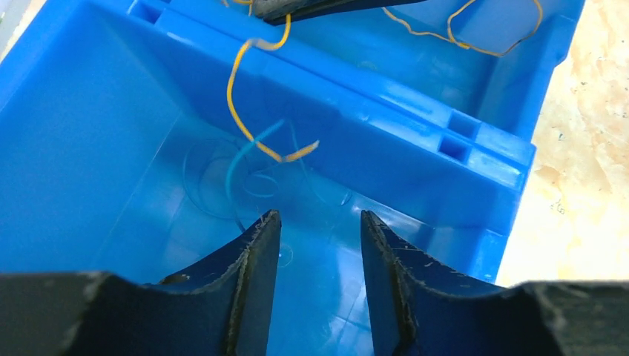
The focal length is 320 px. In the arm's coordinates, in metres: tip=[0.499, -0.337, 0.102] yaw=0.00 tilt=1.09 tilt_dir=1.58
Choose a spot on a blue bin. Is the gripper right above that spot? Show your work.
Blue bin: pixel (417, 107)
Spot straight below the gripper: (321, 229)
Offset right in the picture ≈ 0.040 m
Offset up in the picture ≈ 0.042 m
Picture right, in the arm's axes = (cos(yaw), sin(yaw)) = (cos(0.00), sin(0.00)) = (1.000, 0.000)
Picture up, in the arm's axes = (-sin(yaw), cos(yaw)) = (0.000, 1.000)
Move = offset right × picture right + offset up × picture up = 0.040 × (1.000, 0.000) + 0.042 × (0.000, 1.000) = (0.040, 0.042) m
Target = tip + move = (0.499, -0.337) + (0.040, 0.042) = (0.539, -0.295) m
Distance to move = √(0.040² + 0.042²) = 0.058 m
Lined up (within 0.02 m)? 0.058 ≥ 0.02, so no
